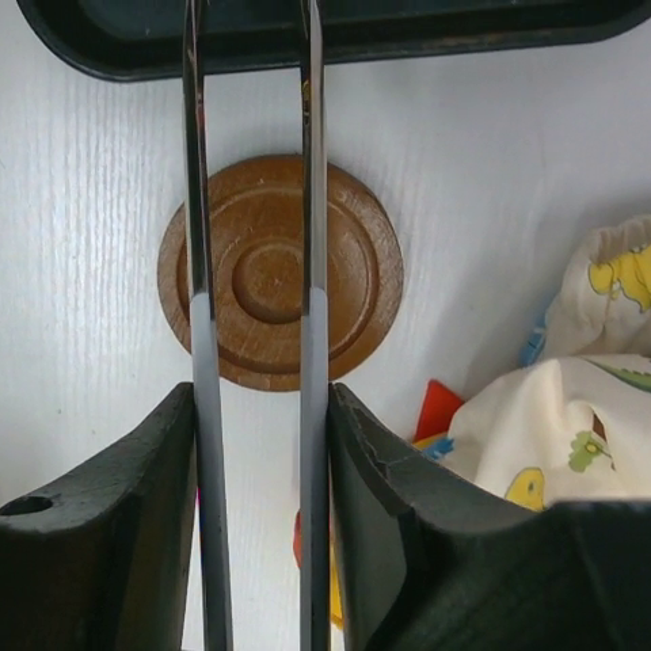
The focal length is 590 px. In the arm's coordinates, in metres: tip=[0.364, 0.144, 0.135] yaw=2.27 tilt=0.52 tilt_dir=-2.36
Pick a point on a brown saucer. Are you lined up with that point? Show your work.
Brown saucer: pixel (280, 271)
Where the gripper would land: (278, 267)
Offset right in the picture ≈ 0.001 m
Offset up in the picture ≈ -0.002 m
Picture right, in the arm's axes = (cos(yaw), sin(yaw)) = (cos(2.27), sin(2.27)) = (-0.644, 0.765)
Picture up, in the arm's axes = (-sin(yaw), cos(yaw)) = (-0.765, -0.644)
Move = offset right × picture right + offset up × picture up = 0.001 × (-0.644, 0.765) + (-0.002) × (-0.765, -0.644) = (0.001, 0.002) m
Target = tip + move = (0.364, 0.144) + (0.001, 0.002) = (0.365, 0.146) m
Distance to move = √(0.001² + 0.002²) = 0.002 m
Lined up (within 0.02 m)? 0.002 < 0.02, so yes
